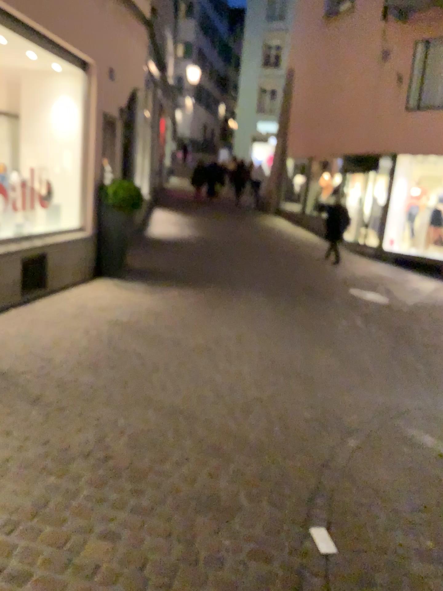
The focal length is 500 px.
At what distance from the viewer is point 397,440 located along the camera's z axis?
11.6ft

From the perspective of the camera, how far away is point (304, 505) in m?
2.43

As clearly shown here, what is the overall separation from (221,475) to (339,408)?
1.75 metres

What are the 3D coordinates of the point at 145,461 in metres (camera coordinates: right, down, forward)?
(-0.39, 0.89, 2.55)

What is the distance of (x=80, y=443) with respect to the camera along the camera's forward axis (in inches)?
103

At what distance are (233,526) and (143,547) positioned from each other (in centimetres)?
43

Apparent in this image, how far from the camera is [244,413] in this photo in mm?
3479

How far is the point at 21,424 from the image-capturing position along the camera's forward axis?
2.69m

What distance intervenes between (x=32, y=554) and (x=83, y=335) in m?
2.80

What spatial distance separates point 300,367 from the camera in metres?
4.89

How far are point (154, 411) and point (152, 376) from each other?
649 millimetres

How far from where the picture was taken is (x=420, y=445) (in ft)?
11.5

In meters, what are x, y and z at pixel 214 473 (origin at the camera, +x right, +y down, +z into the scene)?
(-0.03, 0.95, 2.56)

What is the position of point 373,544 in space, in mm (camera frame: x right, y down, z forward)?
(671, 1120, 2170)

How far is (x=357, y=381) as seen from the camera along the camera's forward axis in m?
4.90

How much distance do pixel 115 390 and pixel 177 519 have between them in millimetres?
1437

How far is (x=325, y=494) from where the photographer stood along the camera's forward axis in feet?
8.43
